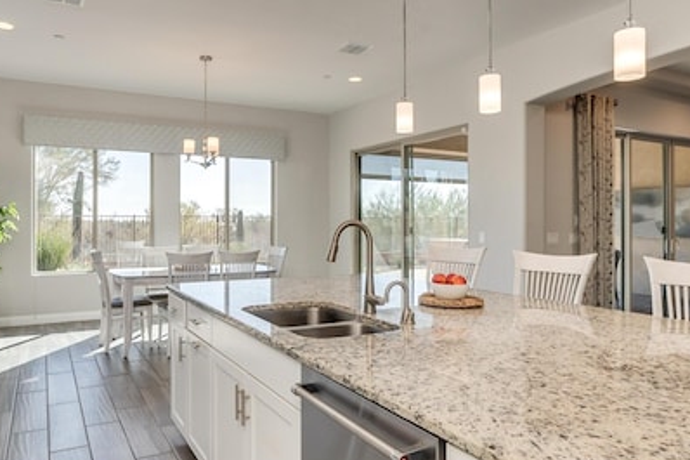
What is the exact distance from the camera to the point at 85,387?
3.68 metres

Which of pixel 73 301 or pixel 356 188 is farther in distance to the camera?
pixel 356 188

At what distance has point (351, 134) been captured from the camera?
24.1 feet

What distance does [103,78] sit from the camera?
566cm

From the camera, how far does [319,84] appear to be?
6053 millimetres

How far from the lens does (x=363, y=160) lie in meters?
7.37

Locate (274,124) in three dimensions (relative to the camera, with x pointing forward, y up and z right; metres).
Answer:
(7.40, 1.57, -1.05)

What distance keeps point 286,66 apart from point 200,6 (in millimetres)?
1693

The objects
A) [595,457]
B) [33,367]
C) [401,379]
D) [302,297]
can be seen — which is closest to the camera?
[595,457]

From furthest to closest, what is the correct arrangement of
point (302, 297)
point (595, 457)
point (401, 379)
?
1. point (302, 297)
2. point (401, 379)
3. point (595, 457)

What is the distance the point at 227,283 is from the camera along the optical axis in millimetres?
2965

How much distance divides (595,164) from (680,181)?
215 cm

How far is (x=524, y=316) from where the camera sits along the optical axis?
6.90 feet

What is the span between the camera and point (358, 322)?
2076mm

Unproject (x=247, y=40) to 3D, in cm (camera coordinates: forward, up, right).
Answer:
(449, 171, -89)

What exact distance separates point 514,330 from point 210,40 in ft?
12.4

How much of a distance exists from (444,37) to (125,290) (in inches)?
143

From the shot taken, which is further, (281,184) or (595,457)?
(281,184)

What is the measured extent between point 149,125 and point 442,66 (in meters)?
3.69

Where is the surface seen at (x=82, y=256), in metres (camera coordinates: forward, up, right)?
(6.20, -0.32, -3.33)

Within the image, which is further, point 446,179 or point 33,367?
point 446,179

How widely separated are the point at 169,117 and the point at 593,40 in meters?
4.94

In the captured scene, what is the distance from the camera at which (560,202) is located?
517 centimetres
